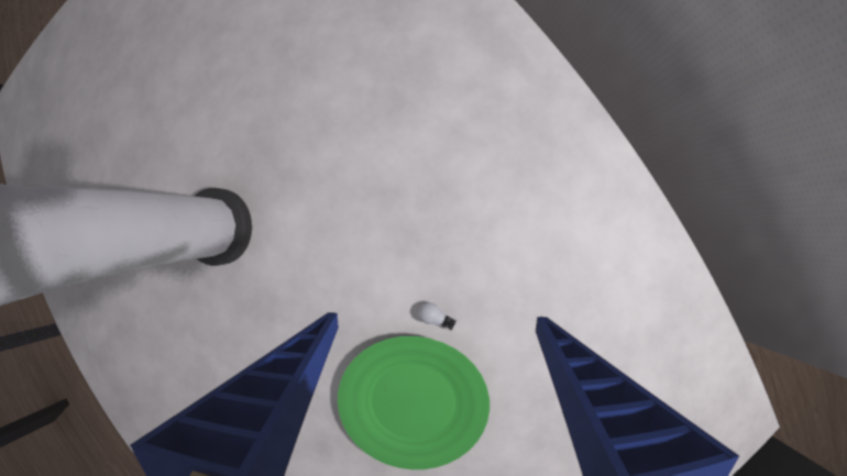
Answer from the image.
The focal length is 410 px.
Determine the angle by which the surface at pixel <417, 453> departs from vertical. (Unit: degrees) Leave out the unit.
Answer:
70
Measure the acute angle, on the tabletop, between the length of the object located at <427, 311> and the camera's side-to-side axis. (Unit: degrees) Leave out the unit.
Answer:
27
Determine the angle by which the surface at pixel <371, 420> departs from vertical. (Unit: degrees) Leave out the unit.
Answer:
66
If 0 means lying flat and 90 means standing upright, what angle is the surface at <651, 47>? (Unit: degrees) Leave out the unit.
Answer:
90
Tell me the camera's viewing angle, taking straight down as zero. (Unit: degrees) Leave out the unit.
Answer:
3
